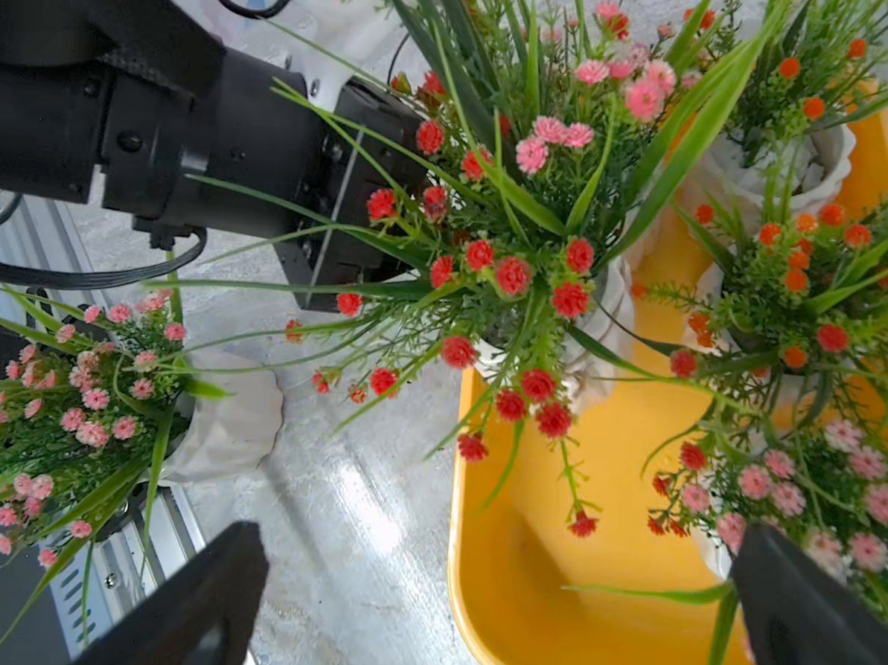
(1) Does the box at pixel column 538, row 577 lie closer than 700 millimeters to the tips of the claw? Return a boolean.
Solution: True
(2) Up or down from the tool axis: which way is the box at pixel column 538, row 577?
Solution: Down
